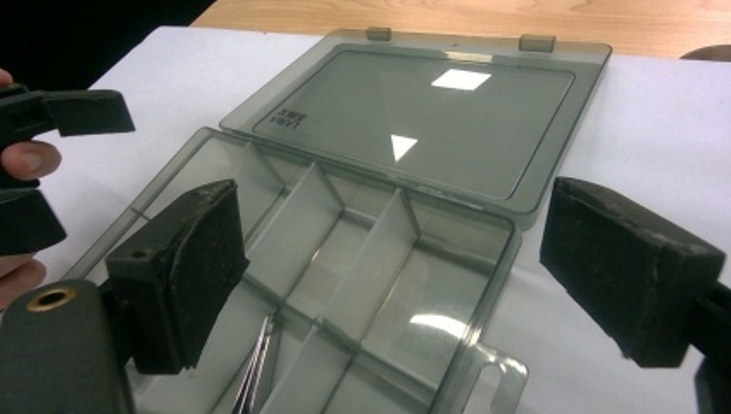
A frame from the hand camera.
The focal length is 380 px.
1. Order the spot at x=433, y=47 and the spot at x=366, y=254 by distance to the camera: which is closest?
The spot at x=366, y=254
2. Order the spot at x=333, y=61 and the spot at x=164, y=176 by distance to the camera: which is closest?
The spot at x=164, y=176
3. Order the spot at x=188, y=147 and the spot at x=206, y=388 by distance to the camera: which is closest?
The spot at x=206, y=388
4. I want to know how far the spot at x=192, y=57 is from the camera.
Roughly 38.9 cm
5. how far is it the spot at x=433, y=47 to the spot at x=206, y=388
Roughly 25.4 cm
